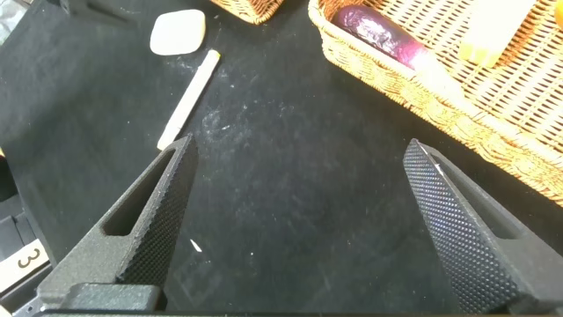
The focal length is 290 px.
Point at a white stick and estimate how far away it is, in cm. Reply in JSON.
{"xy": [200, 79], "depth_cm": 39.6}
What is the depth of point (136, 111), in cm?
43.3
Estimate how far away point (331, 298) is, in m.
0.276
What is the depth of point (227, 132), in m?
0.365
